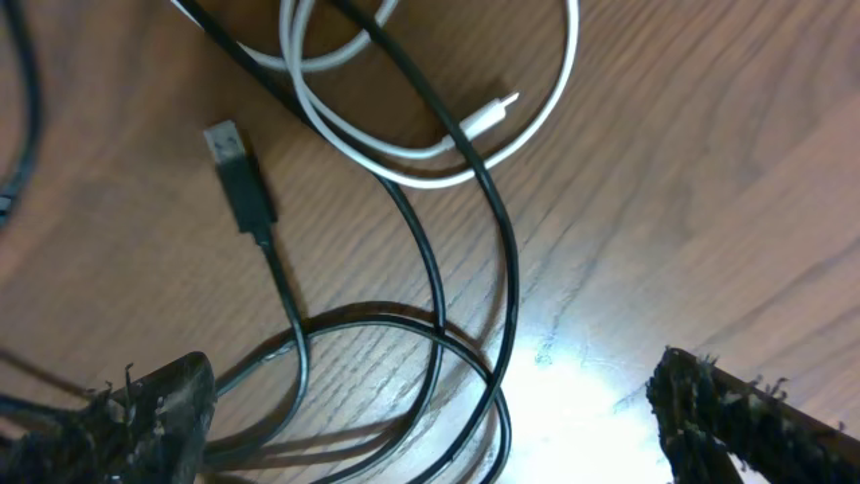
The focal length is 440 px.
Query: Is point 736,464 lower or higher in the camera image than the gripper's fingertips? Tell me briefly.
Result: In the camera image, point 736,464 appears lower than the gripper's fingertips.
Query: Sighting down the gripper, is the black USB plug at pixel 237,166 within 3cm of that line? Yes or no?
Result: No.
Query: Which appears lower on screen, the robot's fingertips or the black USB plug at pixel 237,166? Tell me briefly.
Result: The robot's fingertips are lower in the image.
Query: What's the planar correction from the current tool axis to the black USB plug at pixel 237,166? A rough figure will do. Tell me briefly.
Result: Shift 7cm to the left and 3cm up.
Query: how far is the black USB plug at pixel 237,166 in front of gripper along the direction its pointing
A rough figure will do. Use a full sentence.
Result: The forward offset of the black USB plug at pixel 237,166 from the gripper's fingertips along the gripper's axis is 8cm.
